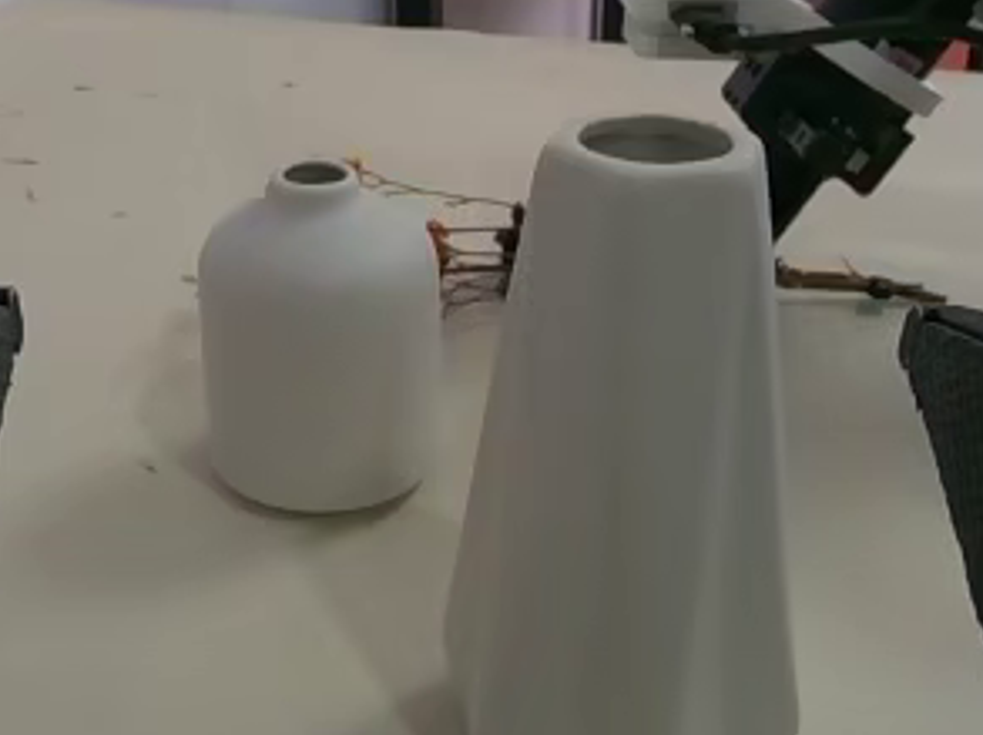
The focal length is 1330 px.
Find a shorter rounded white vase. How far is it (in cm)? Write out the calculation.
Location: (323, 270)
Opposite edges: (201, 343), (439, 331)
Span in the image = √((439 − 201)² + (343 − 331)²) = 238 px
Real span ≈ 6.7 cm
Depth = focal length × real span / span in the image = 1330 × 6.7 / 238 = 37.4 cm
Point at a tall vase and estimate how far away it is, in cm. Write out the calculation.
Location: (615, 605)
Opposite edges: (475, 482), (780, 465)
Span in the image = √((780 − 475)² + (482 − 465)²) = 305 px
Real span ≈ 6.0 cm
Depth = focal length × real span / span in the image = 1330 × 6.0 / 305 = 26.2 cm
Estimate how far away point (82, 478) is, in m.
0.411
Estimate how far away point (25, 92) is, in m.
0.833
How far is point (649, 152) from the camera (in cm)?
26.0
